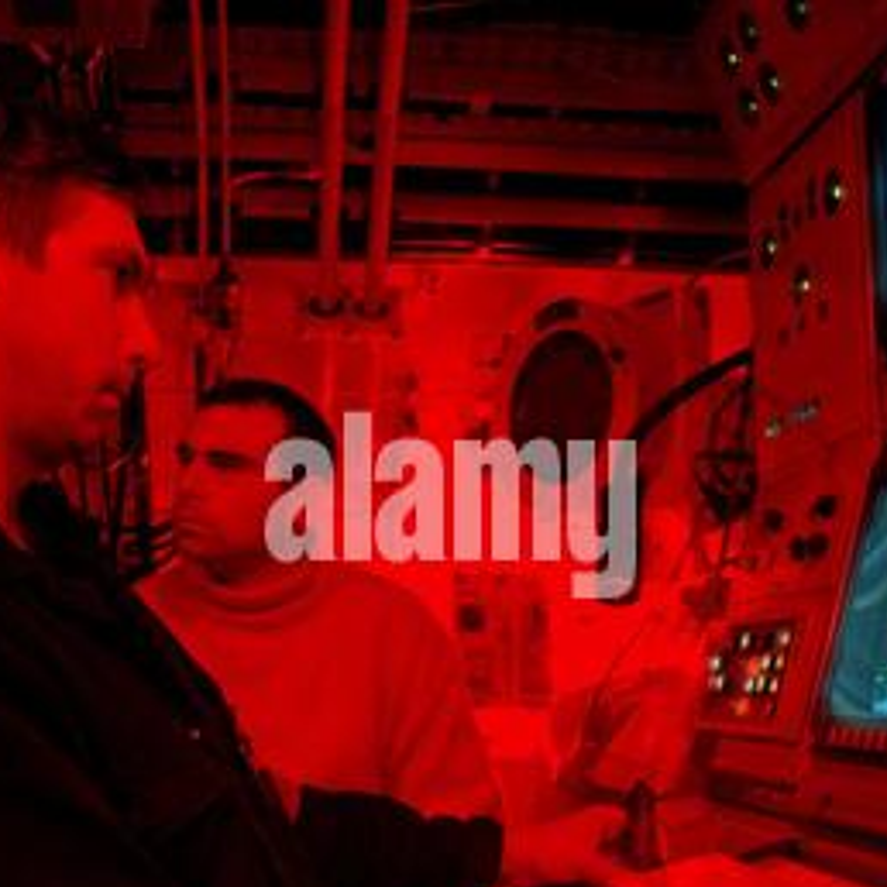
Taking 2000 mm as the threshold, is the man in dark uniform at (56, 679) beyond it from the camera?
No.
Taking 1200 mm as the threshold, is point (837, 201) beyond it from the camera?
Yes.
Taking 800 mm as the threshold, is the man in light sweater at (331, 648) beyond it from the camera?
Yes.
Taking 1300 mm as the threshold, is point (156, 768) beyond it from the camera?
No.
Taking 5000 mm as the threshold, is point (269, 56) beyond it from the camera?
No.
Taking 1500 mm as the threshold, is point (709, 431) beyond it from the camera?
Yes.
